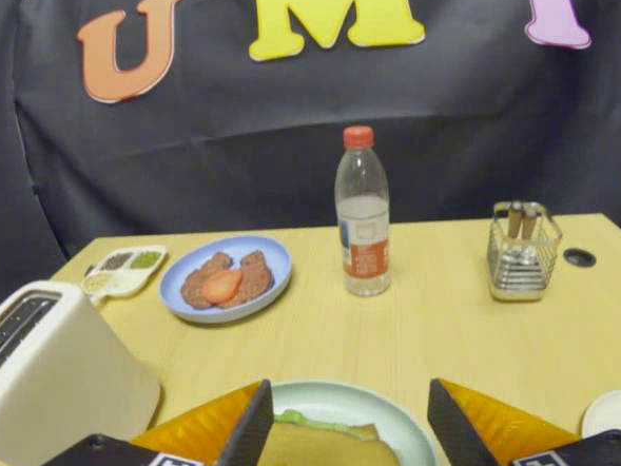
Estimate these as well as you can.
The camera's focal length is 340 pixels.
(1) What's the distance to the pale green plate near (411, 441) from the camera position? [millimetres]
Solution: Estimated at 212 millimetres.
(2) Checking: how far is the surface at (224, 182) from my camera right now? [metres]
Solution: Its depth is about 0.765 metres.
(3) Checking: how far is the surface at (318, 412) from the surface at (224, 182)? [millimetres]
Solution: Just about 625 millimetres.
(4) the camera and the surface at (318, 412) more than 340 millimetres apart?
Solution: no
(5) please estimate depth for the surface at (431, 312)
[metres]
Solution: The surface at (431, 312) sits about 0.386 metres away.
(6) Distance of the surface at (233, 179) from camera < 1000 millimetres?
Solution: yes
